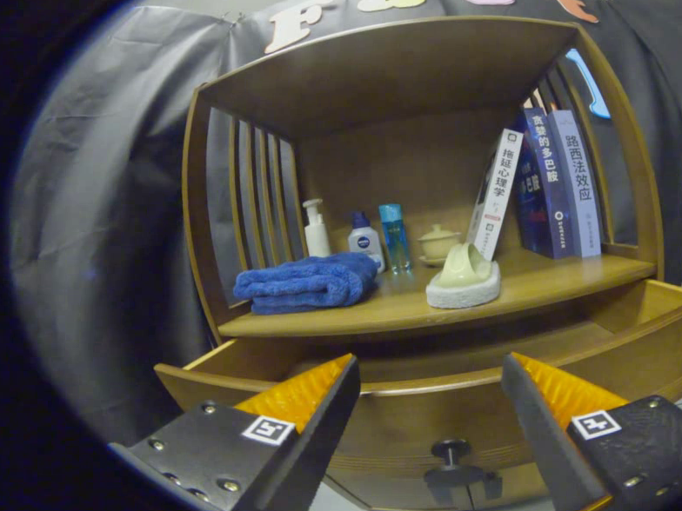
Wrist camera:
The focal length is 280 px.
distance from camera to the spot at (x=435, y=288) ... 259 millimetres
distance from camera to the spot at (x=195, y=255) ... 334 millimetres
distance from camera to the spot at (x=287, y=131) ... 565 millimetres
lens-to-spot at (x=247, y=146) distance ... 467 millimetres
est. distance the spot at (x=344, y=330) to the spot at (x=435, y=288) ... 101 millimetres
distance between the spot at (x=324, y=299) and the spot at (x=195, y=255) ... 181 millimetres
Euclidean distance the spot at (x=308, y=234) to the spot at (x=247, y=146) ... 229 millimetres
